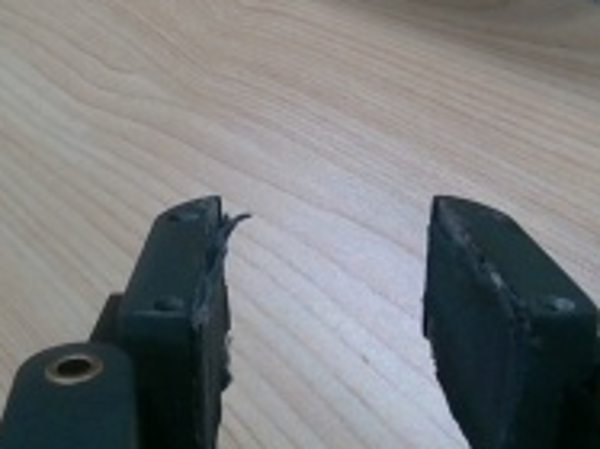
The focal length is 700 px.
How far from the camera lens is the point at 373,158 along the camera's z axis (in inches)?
8.62

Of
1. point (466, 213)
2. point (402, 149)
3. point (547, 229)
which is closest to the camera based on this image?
point (466, 213)

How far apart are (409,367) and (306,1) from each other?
150 mm

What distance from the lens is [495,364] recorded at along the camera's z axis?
80mm

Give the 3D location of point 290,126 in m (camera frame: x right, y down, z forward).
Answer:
(-0.004, -0.033, 0.236)

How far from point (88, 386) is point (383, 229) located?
0.146 metres

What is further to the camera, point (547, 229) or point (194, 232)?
point (547, 229)

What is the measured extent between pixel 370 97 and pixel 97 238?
0.103 m

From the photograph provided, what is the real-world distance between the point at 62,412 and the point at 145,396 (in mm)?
13

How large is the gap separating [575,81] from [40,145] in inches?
7.55

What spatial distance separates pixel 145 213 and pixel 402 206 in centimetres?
8.6

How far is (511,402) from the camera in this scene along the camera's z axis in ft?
0.252

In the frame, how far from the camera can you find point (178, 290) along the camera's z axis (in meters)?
0.078

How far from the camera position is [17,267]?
0.237 metres

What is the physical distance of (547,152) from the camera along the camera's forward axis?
0.203 metres

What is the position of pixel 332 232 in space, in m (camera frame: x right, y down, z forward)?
(0.009, 0.002, 0.209)

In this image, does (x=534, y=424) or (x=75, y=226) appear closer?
(x=534, y=424)

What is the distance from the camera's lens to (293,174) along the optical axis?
22.4 cm

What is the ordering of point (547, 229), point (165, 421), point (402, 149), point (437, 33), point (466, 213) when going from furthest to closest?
point (437, 33), point (402, 149), point (547, 229), point (466, 213), point (165, 421)

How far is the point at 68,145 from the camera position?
26.1 cm

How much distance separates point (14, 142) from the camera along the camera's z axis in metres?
0.271

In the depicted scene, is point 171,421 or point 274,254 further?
point 274,254

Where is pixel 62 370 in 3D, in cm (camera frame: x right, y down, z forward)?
(-2.4, 1.5, 7.0)
